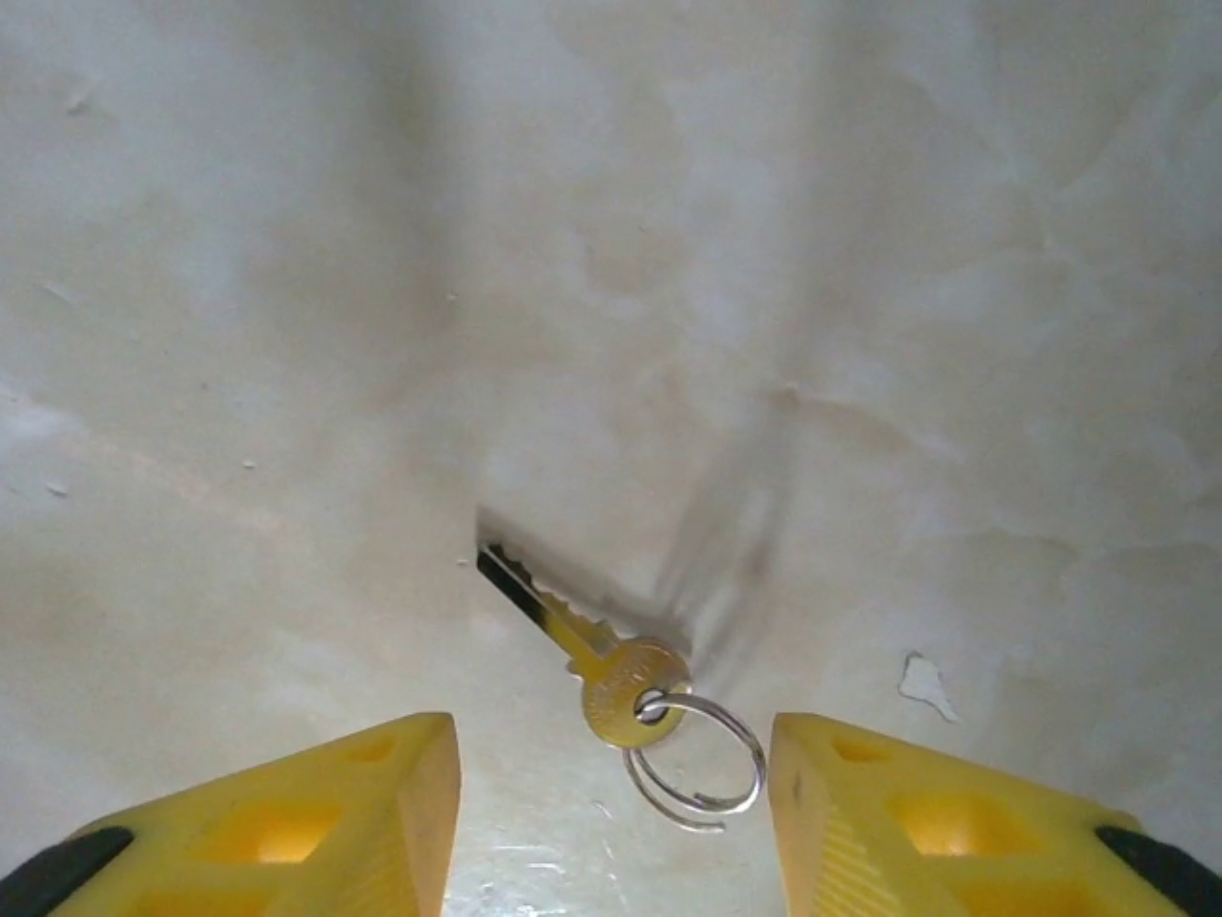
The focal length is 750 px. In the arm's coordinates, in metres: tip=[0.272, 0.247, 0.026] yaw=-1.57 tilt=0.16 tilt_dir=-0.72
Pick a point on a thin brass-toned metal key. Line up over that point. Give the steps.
Thin brass-toned metal key: at (594, 660)
Going straight down, the gripper lands at: (614, 692)
Error right in the image ≈ -0.002 m
Error up in the image ≈ 0.005 m
Image right, in the arm's axes = (cos(yaw), sin(yaw)) = (cos(-1.57), sin(-1.57)) = (0.001, -1.000)
Image up, in the arm's axes = (-sin(yaw), cos(yaw)) = (1.000, 0.001)
Move = error right · image right + error up · image up = -0.002 · (0.001, -1.000) + 0.005 · (1.000, 0.001) = (0.005, 0.002) m
Goal = tip + move = (0.272, 0.247) + (0.005, 0.002) = (0.277, 0.249) m
Length of the move = √(0.005² + 0.002²) = 0.005 m
Lined up already (within 0.02 m)? 0.005 < 0.02, so yes
